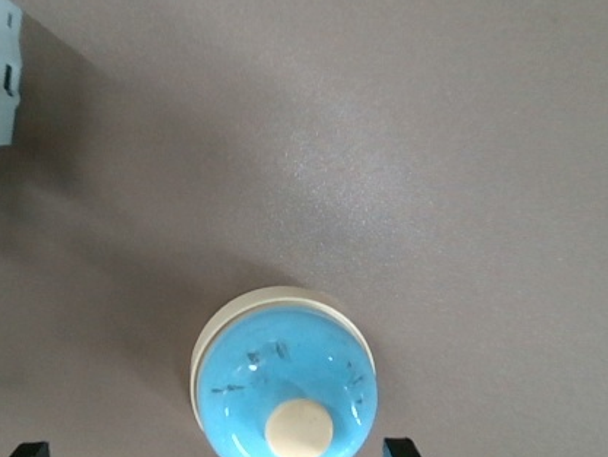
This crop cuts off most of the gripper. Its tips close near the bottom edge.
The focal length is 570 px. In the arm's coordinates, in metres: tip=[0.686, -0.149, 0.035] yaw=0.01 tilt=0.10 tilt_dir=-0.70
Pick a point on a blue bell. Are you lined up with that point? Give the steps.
Blue bell: pixel (287, 387)
Spot straight below the gripper: (215, 431)
Error right in the image ~ 0.022 m
Error up in the image ~ 0.017 m
Image right, in the arm's axes = (cos(yaw), sin(yaw)) = (cos(0.01), sin(0.01)) = (1.000, 0.010)
Image up, in the arm's axes = (-sin(yaw), cos(yaw)) = (-0.010, 1.000)
Move = error right * image right + error up * image up = 0.022 * (1.000, 0.010) + 0.017 * (-0.010, 1.000) = (0.022, 0.017) m
Target = tip + move = (0.686, -0.149) + (0.022, 0.017) = (0.708, -0.132) m
Length of the move = sqrt(0.022**2 + 0.017**2) = 0.028 m
Lined up (within 0.02 m)? 0.028 >= 0.02, so no
